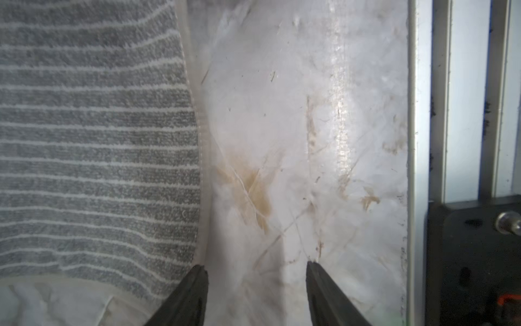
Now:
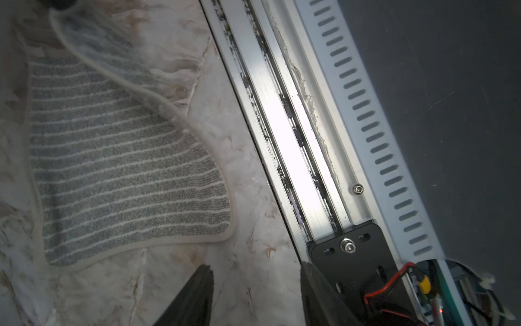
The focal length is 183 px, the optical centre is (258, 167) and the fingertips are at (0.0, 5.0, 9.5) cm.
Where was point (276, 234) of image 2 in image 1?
[388, 180]
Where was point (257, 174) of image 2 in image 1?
[393, 72]
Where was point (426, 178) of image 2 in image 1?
out of view
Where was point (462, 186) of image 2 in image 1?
out of view
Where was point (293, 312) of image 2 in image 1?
[373, 286]
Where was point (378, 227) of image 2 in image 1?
out of view
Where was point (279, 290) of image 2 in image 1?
[365, 255]
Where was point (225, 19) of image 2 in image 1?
out of view
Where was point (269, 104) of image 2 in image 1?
out of view
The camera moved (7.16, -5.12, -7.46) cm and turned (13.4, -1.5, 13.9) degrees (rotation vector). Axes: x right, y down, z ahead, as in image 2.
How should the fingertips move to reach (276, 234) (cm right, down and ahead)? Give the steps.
Match in image 1: (388, 180)
Lens distortion: small
Corrected for the turn = (388, 180) rotated by (-13.4, 1.5, -13.9) degrees = (403, 190)
Disparity in x = 403 − 276 = 127 px
Pixels from centre = 403 − 258 = 145 px
Depth = (focal length × move right − pixels from centre × move ahead) ÷ disparity = (183 × 7.16 − 145 × (-7.46)) ÷ 127 = (1310.28 − (-1081.7)) ÷ 127 = 2391.98 ÷ 127 = 18.8 cm
Right of the camera ≈ 1.9 cm
Down from the camera ≈ 6.5 cm
From the fingertips = (right, down, depth) − fingertips = (1.9, 6.5, 18.8) − (0.0, 5.0, 9.5) = (1.9, 1.5, 9.3) cm
If I closed now, would that point be between the fingertips? no
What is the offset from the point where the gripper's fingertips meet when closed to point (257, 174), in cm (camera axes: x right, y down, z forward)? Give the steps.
Match in image 1: (393, 72)
Lens distortion: small
Corrected for the turn = (393, 72) rotated by (-13.4, 1.5, -13.9) degrees = (366, 93)
Disparity in x = 366 − 257 = 109 px
Pixels from centre = 366 − 258 = 108 px
Depth = (focal length × move right − pixels from centre × move ahead) ÷ disparity = (183 × 7.16 − 108 × (-7.46)) ÷ 109 = (1310.28 − (-805.68)) ÷ 109 = 2115.96 ÷ 109 = 19.4 cm
Right of the camera = (x − centre x) × depth ÷ focal length = (257 − 258) × 19.4 ÷ 183 = -0.1 cm
Down from the camera = (y − centre y) × depth ÷ focal length = (174 − 167) × 19.4 ÷ 183 = 0.7 cm
From the fingertips = (right, down, depth) − fingertips = (-0.1, 0.7, 19.4) − (0.0, 5.0, 9.5) = (-0.1, -4.3, 9.9) cm
If I closed now, would that point be between the fingertips? no
